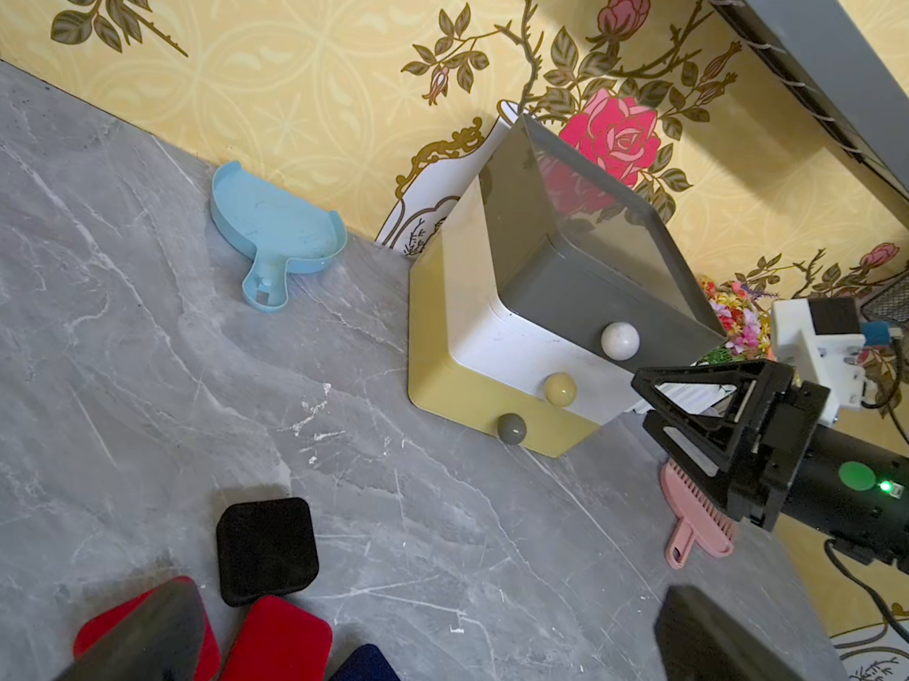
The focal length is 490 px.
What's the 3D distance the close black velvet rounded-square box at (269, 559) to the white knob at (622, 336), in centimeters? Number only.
29.8
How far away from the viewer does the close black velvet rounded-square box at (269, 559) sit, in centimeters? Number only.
30.7
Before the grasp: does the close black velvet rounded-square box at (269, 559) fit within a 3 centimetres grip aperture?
Nope
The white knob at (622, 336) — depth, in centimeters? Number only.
38.6
